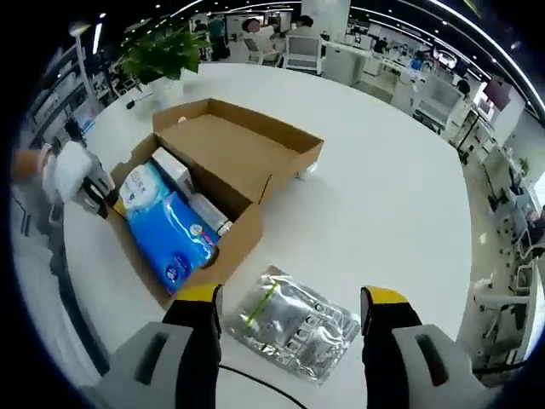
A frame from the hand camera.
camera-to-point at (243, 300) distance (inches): 8.5
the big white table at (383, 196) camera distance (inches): 12.6
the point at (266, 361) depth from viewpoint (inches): 6.7
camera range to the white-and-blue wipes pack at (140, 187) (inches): 9.0
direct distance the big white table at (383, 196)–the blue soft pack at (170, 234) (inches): 14.5
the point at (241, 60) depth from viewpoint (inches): 112.0
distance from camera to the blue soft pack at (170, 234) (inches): 7.6
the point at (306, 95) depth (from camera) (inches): 21.5
